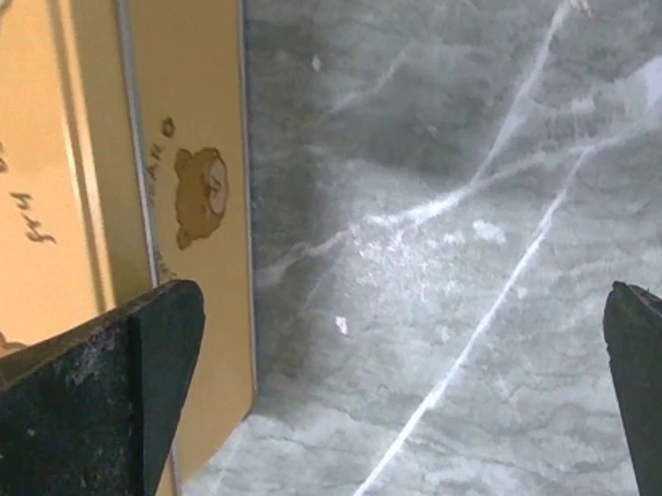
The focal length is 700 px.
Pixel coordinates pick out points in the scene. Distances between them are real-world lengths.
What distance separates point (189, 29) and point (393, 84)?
50mm

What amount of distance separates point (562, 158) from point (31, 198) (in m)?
0.116

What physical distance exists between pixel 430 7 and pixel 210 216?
76 millimetres

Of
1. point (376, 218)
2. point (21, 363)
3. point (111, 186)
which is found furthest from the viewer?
point (376, 218)

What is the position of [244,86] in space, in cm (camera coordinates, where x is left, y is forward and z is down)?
(2.3, 18.9, -4.3)

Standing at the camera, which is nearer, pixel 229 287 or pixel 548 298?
pixel 548 298

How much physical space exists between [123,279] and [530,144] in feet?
0.319

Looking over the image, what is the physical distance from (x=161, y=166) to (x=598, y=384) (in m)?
0.123

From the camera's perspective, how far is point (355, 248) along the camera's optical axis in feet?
0.645

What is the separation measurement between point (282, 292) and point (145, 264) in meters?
0.062

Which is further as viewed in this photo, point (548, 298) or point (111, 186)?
point (548, 298)

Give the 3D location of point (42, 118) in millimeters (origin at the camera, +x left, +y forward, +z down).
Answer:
(52, 134, -24)

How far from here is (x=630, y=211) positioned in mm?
161

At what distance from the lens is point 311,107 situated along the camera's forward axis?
186mm

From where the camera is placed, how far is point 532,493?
20.3cm

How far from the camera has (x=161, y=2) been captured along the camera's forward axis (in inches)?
5.88

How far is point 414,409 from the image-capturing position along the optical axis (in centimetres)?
20.9

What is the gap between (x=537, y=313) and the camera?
0.181 meters

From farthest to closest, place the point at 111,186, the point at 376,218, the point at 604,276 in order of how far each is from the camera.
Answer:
the point at 376,218, the point at 604,276, the point at 111,186

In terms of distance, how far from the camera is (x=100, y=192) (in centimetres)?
14.1

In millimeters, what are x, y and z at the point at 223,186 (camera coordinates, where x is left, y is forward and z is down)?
(27, 187, -16)

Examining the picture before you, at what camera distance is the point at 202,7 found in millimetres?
164

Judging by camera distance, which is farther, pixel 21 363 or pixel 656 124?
pixel 656 124
